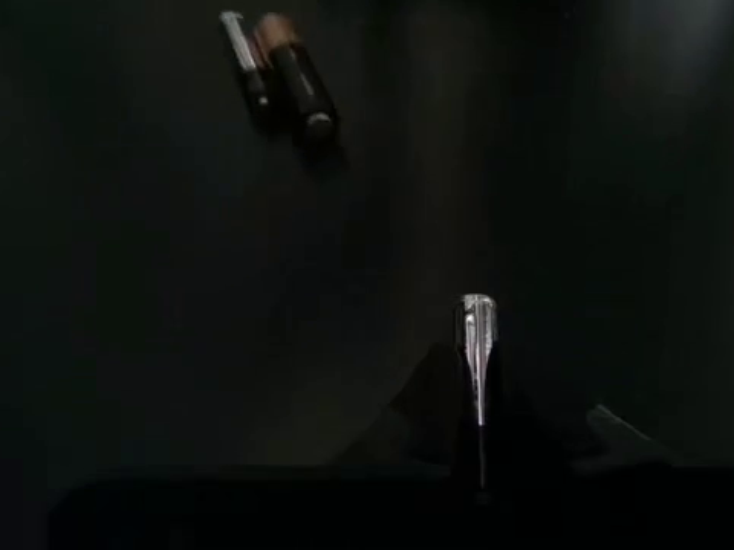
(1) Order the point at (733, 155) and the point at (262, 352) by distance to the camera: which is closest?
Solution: The point at (262, 352).
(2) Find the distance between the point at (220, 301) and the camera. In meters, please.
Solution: 0.130 meters.
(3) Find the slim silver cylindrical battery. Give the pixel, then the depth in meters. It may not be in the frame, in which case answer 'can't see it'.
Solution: (479, 355), 0.095 meters
